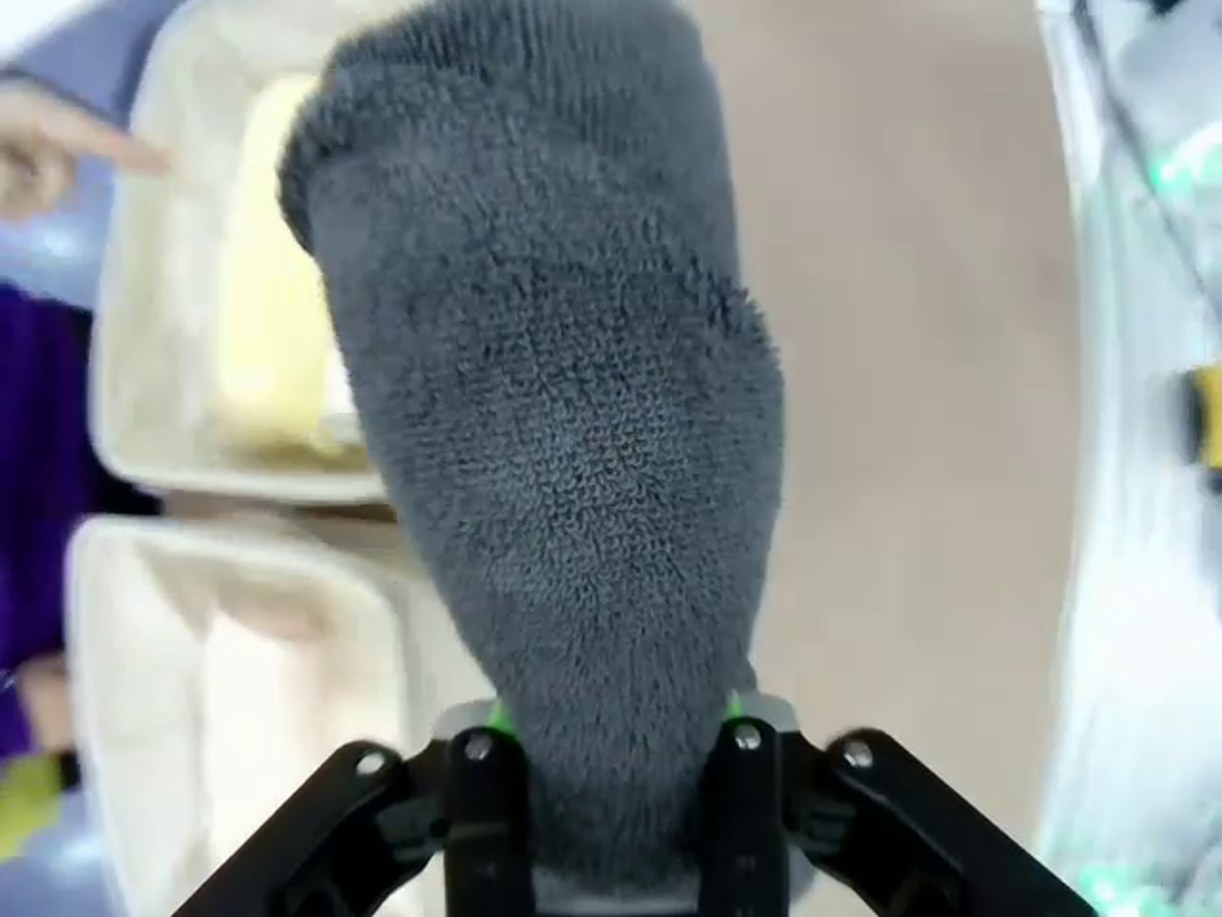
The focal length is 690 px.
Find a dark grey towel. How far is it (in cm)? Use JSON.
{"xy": [506, 191], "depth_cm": 8.9}
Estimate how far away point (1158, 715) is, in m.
0.427
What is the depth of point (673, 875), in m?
0.103
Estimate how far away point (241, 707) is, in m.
0.338
